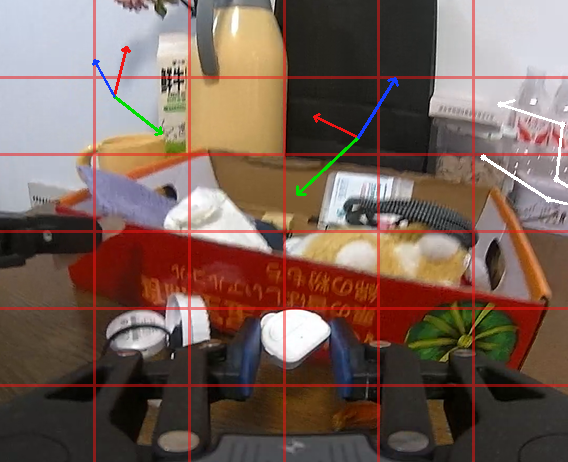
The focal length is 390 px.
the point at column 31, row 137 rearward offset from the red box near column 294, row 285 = 0.872 m.
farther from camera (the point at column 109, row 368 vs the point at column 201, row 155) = The point at column 201, row 155.
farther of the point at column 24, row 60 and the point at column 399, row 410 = The point at column 24, row 60.
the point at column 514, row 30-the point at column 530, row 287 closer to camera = The point at column 530, row 287.
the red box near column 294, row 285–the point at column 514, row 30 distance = 0.584 m.
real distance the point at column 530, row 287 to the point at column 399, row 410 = 0.161 m.
